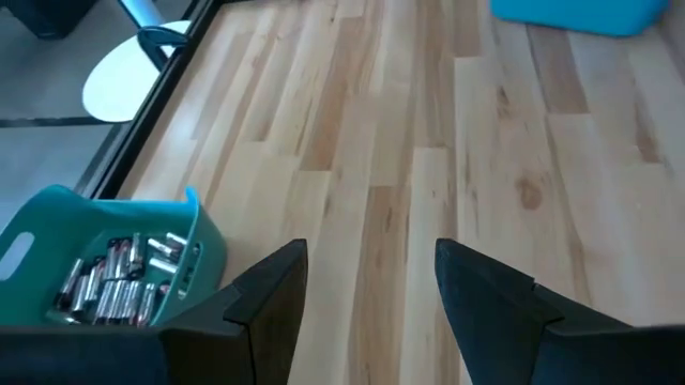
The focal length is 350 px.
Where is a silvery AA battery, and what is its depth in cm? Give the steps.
Pixel: (96, 274)
Edge pixels: (89, 300), (100, 256)
Span in pixels = √((100 - 89)² + (300 - 256)²) = 45 px
Real span ≈ 4.8 cm
Depth = focal length × real span / span in pixels = 350 × 4.8 / 45 = 37.3 cm
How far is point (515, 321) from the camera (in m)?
0.066
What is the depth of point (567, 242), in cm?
29.0
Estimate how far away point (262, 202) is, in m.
0.379
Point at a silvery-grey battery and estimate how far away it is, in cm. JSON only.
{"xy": [151, 293], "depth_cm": 33.1}
